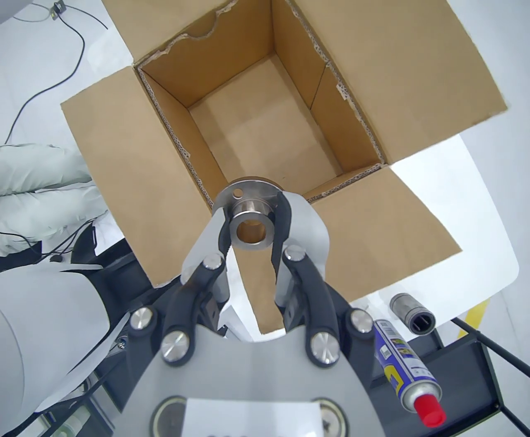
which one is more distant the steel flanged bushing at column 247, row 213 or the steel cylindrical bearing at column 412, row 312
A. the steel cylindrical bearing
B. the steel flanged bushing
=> A
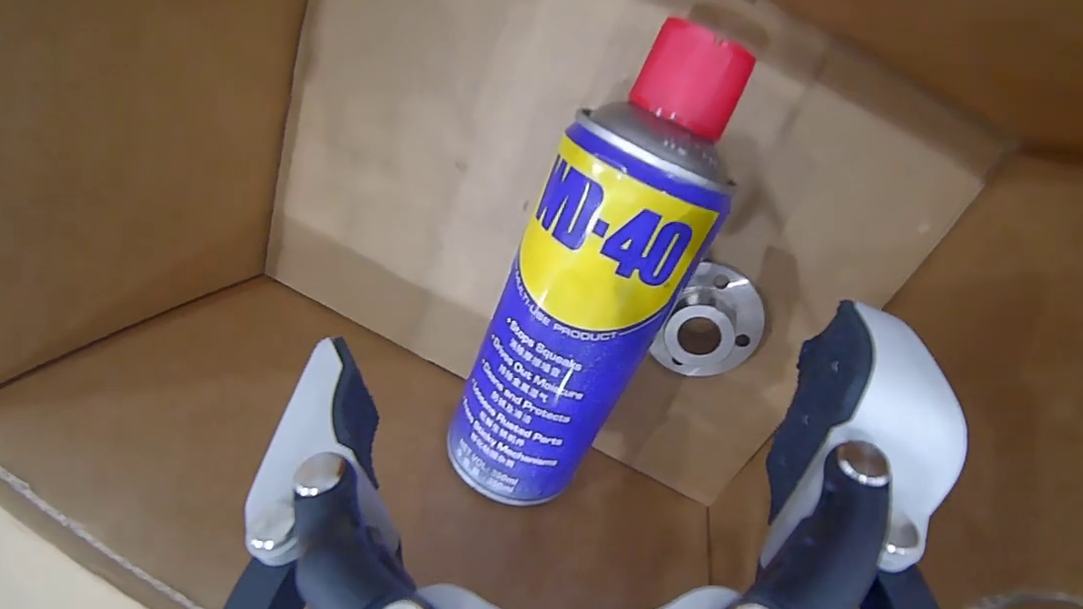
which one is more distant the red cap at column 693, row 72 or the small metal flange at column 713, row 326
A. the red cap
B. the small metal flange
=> B
